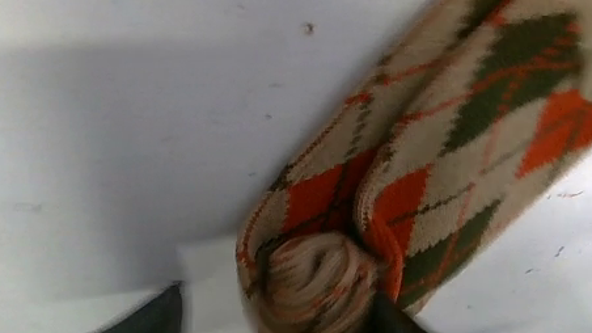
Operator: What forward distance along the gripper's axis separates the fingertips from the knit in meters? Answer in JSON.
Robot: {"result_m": 0.042}
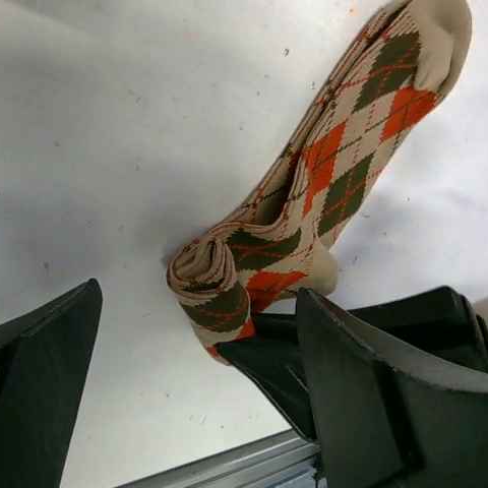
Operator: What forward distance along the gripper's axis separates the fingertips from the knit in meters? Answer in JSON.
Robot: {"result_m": 0.131}
